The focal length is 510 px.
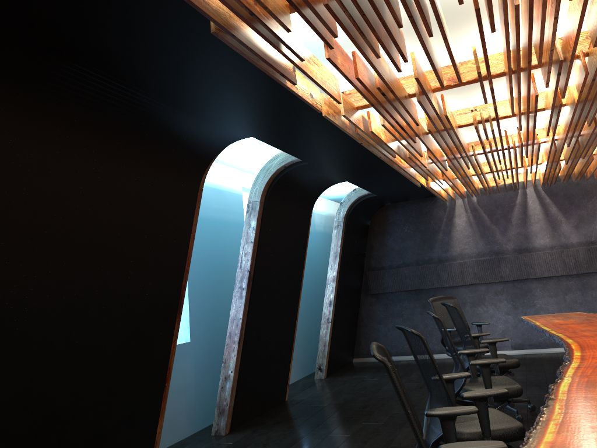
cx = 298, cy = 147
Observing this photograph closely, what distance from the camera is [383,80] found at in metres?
3.62

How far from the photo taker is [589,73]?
13.7 ft

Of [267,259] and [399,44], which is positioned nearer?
[399,44]

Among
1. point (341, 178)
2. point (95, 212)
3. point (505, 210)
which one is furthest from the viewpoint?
point (505, 210)

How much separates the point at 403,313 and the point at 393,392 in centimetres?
302

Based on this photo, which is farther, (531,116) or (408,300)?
(408,300)

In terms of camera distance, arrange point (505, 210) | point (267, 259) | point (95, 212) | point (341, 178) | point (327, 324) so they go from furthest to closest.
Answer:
point (505, 210) > point (327, 324) > point (341, 178) > point (267, 259) > point (95, 212)

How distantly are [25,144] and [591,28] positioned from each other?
382 cm

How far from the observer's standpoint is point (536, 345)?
9.18 metres

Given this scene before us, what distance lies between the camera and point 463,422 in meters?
3.45

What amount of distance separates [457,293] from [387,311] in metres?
1.44

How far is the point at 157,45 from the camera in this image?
308 cm

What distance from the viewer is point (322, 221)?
38.7ft

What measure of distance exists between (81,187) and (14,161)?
0.59m

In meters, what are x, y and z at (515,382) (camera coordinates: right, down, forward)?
(1.89, 2.05, 4.47)

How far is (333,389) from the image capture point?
7.91m

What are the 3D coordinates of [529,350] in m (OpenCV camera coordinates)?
(4.16, 3.65, 9.20)

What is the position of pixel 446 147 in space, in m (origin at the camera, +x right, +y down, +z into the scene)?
(1.78, 0.01, 6.15)

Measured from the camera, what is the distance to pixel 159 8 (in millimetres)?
2701

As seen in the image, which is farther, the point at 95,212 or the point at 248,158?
the point at 248,158

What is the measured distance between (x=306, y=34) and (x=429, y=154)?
105 inches

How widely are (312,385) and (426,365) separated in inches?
217

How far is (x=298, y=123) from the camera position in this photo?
4.77 m
